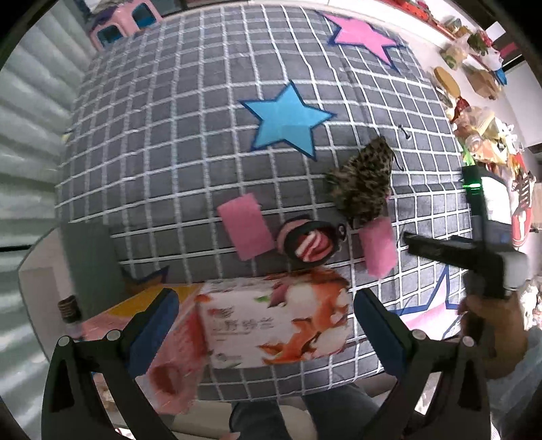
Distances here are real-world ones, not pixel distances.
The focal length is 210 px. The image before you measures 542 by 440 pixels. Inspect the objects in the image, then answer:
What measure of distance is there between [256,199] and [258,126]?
0.327 ft

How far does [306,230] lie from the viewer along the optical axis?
0.637 ft

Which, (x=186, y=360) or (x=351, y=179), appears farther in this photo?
(x=351, y=179)

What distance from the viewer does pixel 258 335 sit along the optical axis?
7.15 inches

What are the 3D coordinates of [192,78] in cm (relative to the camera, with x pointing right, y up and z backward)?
(-11.3, 23.2, -24.4)

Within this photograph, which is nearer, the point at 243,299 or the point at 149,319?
the point at 149,319

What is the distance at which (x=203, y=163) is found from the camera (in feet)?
0.802

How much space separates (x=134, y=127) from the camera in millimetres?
238

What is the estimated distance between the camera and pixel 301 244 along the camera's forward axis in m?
0.188

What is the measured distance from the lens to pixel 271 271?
0.814ft

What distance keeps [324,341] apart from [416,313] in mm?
198

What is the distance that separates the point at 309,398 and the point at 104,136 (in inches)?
25.38

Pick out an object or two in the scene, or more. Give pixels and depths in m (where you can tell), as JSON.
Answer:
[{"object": "orange-and-white tissue pack", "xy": [275, 324], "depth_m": 0.182}, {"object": "leopard-print pouch", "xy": [363, 181], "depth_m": 0.218}, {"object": "corrugated wall", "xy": [27, 135]}, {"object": "pink packet", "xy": [172, 365], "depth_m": 0.111}, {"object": "red-and-white striped roll", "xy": [310, 242], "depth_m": 0.191}, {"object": "grey checked mat", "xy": [202, 135], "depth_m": 0.245}]

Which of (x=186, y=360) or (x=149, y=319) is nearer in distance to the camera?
(x=149, y=319)

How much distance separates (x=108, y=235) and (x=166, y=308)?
22.4 centimetres

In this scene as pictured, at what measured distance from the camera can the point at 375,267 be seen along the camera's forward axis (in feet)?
0.744

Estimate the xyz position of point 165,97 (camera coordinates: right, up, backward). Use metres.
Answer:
(-0.152, 0.200, -0.241)

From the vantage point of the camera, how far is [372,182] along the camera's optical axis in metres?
0.218
